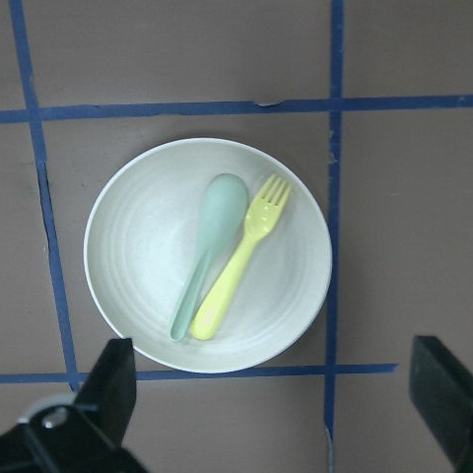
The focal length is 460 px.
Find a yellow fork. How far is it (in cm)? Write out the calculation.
Location: (268, 202)
Edge pixels: (201, 339), (281, 178)
Span in the image = √((281 - 201)² + (339 - 178)²) = 180 px
Actual span ≈ 15.3 cm
Depth = focal length × actual span / span in the image = 460 × 15.3 / 180 = 39.1 cm
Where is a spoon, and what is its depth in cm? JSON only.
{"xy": [225, 199], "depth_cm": 36.7}
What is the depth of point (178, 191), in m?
0.378
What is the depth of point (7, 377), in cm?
42.6
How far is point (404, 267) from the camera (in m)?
0.402
